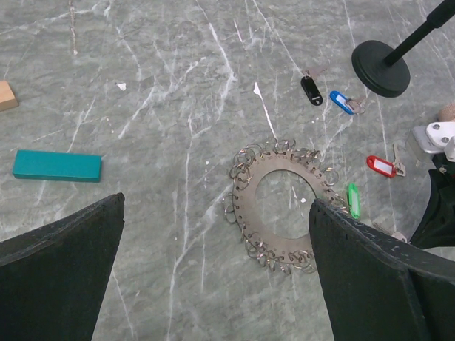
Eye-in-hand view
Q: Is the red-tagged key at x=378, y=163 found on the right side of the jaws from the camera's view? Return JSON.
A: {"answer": true}
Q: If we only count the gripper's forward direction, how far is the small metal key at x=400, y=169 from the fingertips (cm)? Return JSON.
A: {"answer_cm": 21.5}
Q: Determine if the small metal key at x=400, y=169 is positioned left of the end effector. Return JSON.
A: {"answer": false}
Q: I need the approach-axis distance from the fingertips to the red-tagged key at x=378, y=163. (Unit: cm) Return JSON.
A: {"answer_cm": 21.3}
